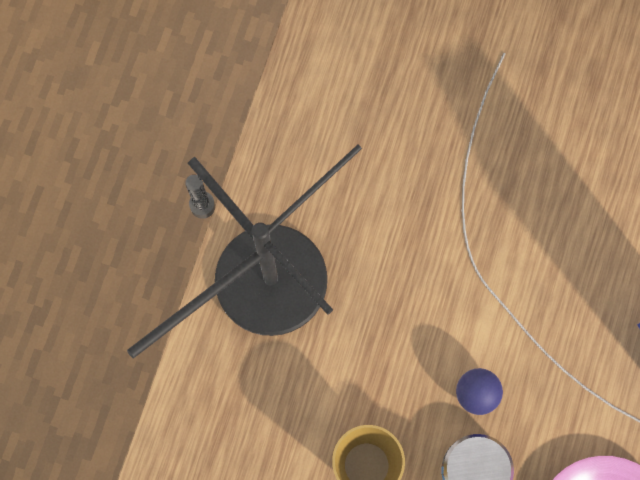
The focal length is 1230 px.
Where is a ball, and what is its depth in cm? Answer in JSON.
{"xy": [479, 391], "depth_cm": 147.8}
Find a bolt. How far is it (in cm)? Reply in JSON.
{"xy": [199, 198], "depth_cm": 145.7}
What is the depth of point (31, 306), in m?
2.400
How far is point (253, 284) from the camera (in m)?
1.555
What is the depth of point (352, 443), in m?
1.492
